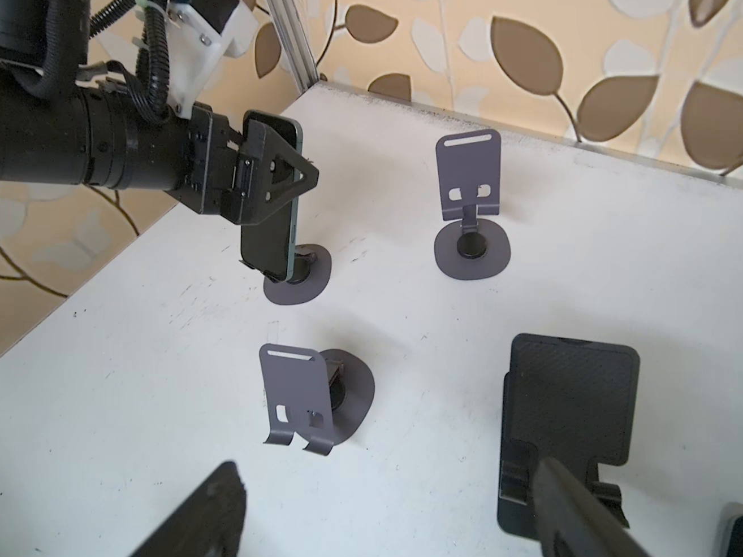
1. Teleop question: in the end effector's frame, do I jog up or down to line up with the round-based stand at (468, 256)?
down
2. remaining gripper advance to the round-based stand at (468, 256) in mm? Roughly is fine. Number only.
314
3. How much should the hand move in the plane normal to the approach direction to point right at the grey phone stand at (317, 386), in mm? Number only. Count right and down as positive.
[-53, 123]
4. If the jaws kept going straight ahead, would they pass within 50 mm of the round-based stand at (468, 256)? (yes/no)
no
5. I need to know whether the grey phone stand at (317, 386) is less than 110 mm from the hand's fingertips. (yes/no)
no
